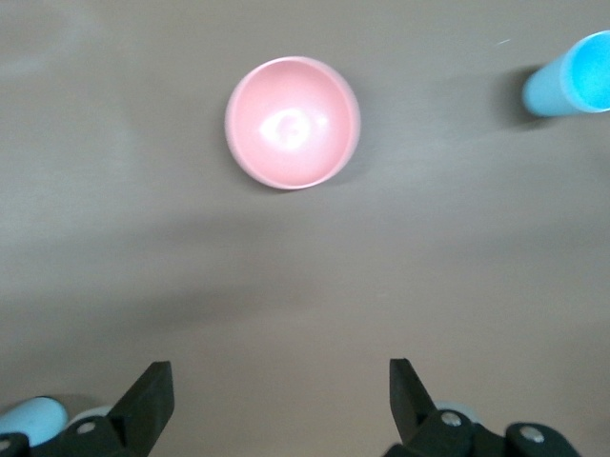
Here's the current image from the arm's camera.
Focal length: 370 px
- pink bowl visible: Y
